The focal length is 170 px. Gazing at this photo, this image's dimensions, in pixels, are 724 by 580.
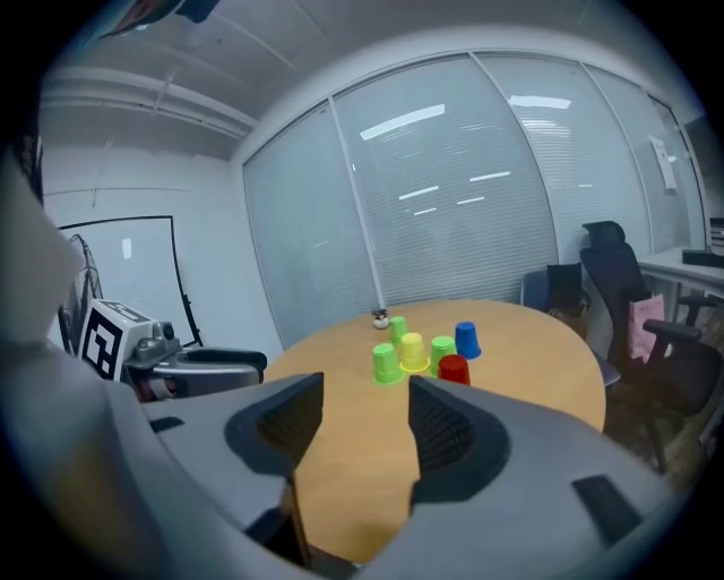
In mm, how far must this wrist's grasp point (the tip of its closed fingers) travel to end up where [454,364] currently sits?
227

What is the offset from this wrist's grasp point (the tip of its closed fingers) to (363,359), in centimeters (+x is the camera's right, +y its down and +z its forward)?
(0.4, 15.5, 38.4)

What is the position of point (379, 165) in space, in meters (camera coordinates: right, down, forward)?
(0.090, -0.760, 0.906)

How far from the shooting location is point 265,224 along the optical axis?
4.293ft

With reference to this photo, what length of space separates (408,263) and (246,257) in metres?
1.39

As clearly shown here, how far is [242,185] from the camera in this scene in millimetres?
1310

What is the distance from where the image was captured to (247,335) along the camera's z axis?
1.27 m

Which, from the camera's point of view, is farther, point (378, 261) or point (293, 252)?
point (293, 252)

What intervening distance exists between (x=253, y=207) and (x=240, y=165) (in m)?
0.57

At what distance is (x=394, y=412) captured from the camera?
27.1 cm

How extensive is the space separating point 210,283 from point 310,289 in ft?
2.75

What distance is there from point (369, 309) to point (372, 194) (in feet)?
2.41

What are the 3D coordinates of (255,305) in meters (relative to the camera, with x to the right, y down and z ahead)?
(-0.980, 0.133, 1.373)

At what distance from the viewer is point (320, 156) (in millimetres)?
1019

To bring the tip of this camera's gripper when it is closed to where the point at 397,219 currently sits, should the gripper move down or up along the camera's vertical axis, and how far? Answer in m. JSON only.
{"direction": "up", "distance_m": 0.469}

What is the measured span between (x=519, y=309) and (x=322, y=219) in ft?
3.93

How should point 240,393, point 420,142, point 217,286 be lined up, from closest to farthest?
point 240,393 < point 420,142 < point 217,286

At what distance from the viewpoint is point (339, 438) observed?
233 millimetres

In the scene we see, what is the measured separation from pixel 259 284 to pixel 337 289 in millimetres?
819

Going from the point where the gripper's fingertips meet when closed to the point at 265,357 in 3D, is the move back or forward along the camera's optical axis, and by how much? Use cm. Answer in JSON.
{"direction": "forward", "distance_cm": 8.1}

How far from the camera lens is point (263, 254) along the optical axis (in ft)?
4.53

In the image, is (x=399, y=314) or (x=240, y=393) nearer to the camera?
(x=240, y=393)

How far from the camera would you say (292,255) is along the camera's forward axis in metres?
1.26

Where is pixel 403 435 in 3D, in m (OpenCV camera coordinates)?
(0.061, 0.229, 0.219)

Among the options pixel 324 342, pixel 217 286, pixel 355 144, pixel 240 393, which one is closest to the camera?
pixel 240 393

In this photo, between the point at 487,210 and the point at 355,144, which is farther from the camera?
the point at 355,144

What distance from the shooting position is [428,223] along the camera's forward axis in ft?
2.92
